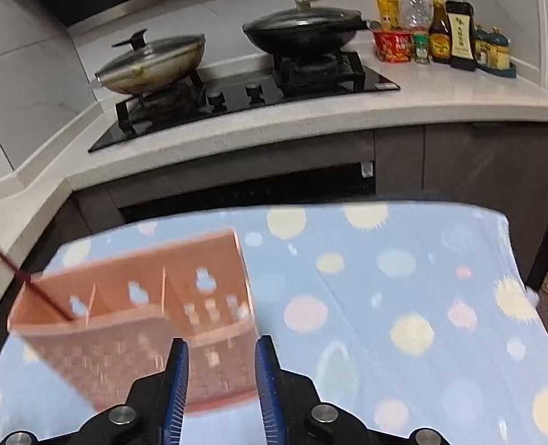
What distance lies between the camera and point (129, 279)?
9.98 inches

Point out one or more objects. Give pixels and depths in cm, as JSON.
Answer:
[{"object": "bottle label", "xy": [462, 37], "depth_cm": 80.1}]

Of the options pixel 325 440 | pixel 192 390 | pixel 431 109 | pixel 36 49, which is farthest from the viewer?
pixel 36 49

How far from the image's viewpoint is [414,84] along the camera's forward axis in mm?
763

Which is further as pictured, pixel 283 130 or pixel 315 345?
pixel 283 130

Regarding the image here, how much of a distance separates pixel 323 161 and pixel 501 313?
19.06 inches

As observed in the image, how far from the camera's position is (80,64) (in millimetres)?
1024

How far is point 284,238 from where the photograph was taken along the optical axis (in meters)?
0.446

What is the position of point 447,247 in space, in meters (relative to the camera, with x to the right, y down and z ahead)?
(0.220, 0.025, 0.396)

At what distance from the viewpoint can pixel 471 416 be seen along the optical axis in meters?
0.228

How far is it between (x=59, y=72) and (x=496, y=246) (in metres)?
1.210

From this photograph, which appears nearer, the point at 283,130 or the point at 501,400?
the point at 501,400

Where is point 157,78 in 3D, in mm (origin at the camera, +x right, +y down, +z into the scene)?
(-276, -369, 774)

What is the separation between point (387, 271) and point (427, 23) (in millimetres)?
997

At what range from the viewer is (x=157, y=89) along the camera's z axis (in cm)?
86.2

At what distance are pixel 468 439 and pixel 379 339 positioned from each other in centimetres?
13.4

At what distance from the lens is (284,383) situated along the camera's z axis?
0.295 feet

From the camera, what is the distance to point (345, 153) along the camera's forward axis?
0.705m
